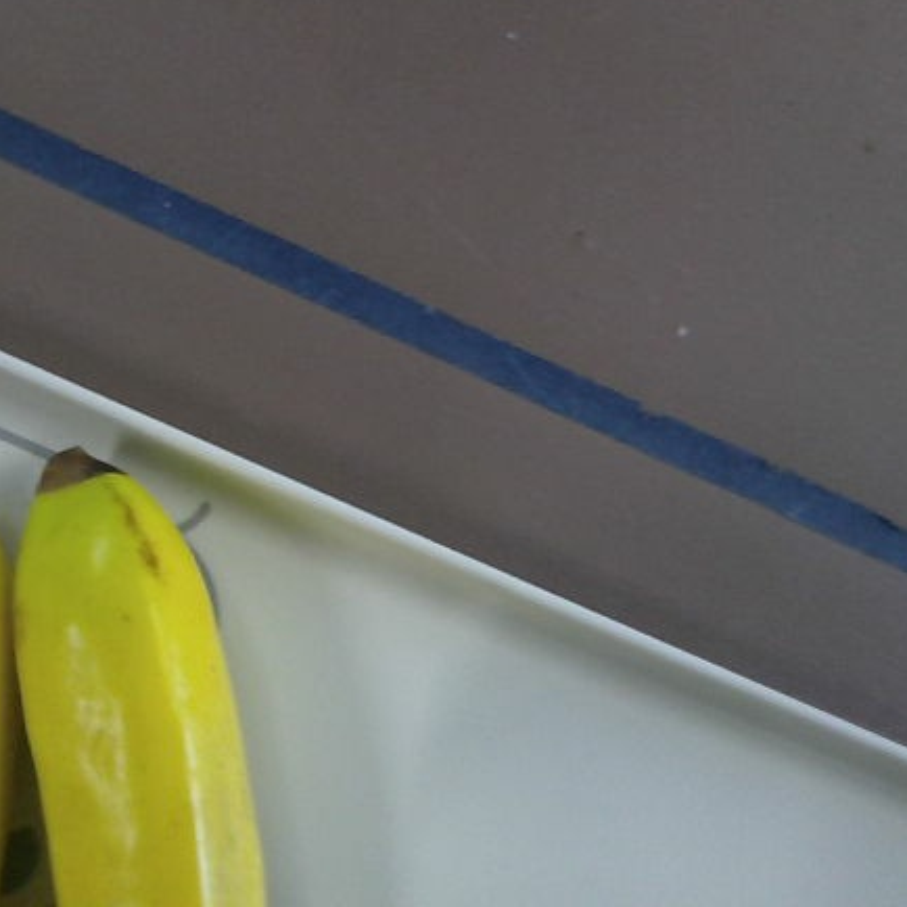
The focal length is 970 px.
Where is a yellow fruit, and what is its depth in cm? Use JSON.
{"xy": [120, 657], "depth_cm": 16.3}
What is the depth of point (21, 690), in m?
0.169
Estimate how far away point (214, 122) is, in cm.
21.0
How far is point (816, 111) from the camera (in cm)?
22.3
